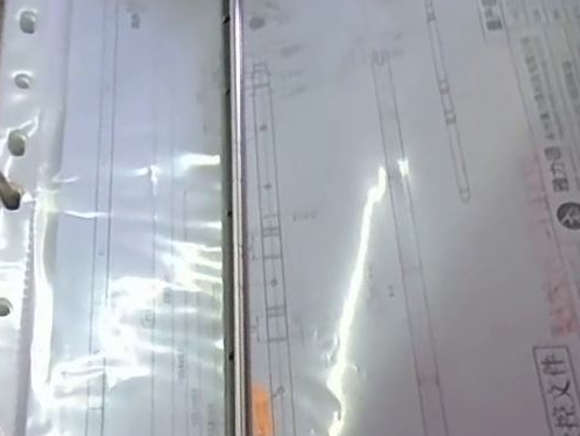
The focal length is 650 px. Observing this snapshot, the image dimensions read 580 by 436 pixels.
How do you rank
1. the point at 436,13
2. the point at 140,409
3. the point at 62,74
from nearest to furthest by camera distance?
1. the point at 140,409
2. the point at 62,74
3. the point at 436,13

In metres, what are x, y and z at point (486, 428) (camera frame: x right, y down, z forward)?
(0.056, 0.060, 0.184)

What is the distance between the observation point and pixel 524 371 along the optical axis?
0.19 meters

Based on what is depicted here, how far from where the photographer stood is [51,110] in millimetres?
224

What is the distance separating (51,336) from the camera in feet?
0.61

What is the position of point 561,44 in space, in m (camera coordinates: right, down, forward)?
(0.095, -0.059, 0.252)

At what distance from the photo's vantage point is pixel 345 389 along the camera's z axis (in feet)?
0.61

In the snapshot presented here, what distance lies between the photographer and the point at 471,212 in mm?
219

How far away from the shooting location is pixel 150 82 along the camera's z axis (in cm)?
24.1

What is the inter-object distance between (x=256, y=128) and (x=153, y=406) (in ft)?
0.34

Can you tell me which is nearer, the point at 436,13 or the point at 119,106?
the point at 119,106

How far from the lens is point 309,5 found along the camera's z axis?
25.8 centimetres

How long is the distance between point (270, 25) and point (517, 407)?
16.1cm

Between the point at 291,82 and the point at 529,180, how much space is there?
0.09 metres

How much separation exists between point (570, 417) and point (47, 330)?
0.15 meters

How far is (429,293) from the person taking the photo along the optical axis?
202 millimetres

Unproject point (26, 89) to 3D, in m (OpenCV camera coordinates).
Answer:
(-0.090, -0.043, 0.224)

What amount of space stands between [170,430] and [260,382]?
0.03 metres

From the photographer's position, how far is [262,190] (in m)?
0.22

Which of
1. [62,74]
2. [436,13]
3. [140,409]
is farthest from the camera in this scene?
[436,13]

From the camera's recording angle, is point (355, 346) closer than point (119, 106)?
Yes

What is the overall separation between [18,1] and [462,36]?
159 millimetres
